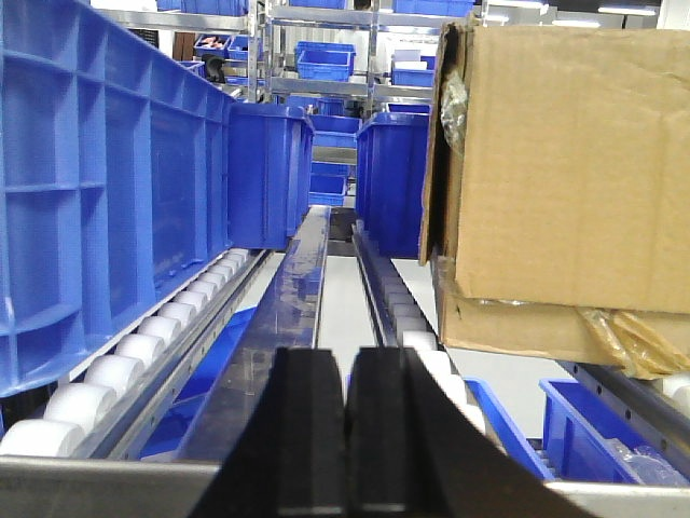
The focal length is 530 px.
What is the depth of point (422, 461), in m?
0.08
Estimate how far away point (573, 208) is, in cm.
30.2
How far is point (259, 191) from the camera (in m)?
0.62
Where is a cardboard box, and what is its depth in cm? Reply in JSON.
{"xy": [556, 213], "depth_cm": 30.4}
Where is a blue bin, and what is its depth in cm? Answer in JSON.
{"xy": [272, 135], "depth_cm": 60.9}
